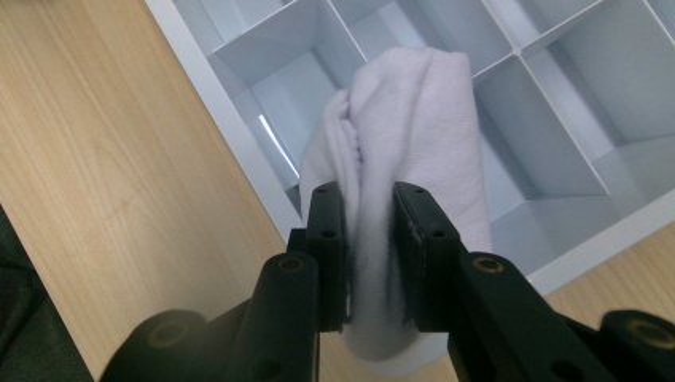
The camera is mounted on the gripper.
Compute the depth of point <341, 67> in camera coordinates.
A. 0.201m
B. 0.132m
A
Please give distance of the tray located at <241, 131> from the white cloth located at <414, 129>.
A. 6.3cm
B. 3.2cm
A
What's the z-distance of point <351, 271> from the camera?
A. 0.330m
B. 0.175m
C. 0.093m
C
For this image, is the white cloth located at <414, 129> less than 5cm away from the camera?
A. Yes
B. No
B
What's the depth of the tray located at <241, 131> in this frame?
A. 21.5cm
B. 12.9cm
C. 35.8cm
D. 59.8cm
B
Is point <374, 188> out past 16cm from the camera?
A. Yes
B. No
B
